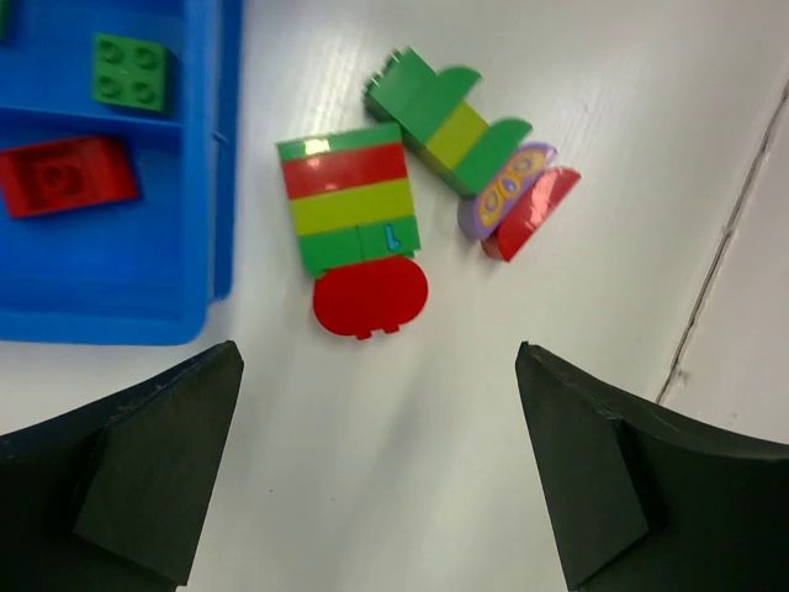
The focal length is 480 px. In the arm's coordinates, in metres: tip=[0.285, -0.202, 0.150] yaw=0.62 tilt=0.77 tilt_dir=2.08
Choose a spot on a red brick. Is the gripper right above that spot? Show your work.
Red brick: pixel (68, 173)
Spot straight below the gripper: (363, 308)
Offset right in the image ≈ -0.142 m
Offset up in the image ≈ 0.069 m
Image right, in the arm's axes = (cos(yaw), sin(yaw)) = (cos(0.62), sin(0.62)) = (0.814, 0.581)
Image up, in the arm's axes = (-sin(yaw), cos(yaw)) = (-0.581, 0.814)
Move = offset right × image right + offset up × image up = -0.142 × (0.814, 0.581) + 0.069 × (-0.581, 0.814) = (-0.156, -0.026) m
Goal = tip + move = (0.285, -0.202) + (-0.156, -0.026) = (0.129, -0.228) m
Distance to move = √((-0.156)² + (-0.026)²) = 0.158 m
Lined up (within 0.02 m)? 0.158 ≥ 0.02, so no
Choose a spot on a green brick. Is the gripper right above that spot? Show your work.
Green brick: pixel (130, 72)
Spot straight below the gripper: (363, 308)
Offset right in the image ≈ -0.113 m
Offset up in the image ≈ 0.119 m
Image right, in the arm's axes = (cos(yaw), sin(yaw)) = (cos(0.62), sin(0.62)) = (0.814, 0.581)
Image up, in the arm's axes = (-sin(yaw), cos(yaw)) = (-0.581, 0.814)
Move = offset right × image right + offset up × image up = -0.113 × (0.814, 0.581) + 0.119 × (-0.581, 0.814) = (-0.161, 0.031) m
Goal = tip + move = (0.285, -0.202) + (-0.161, 0.031) = (0.124, -0.171) m
Distance to move = √((-0.161)² + 0.031²) = 0.164 m
Lined up (within 0.02 m)? 0.164 ≥ 0.02, so no
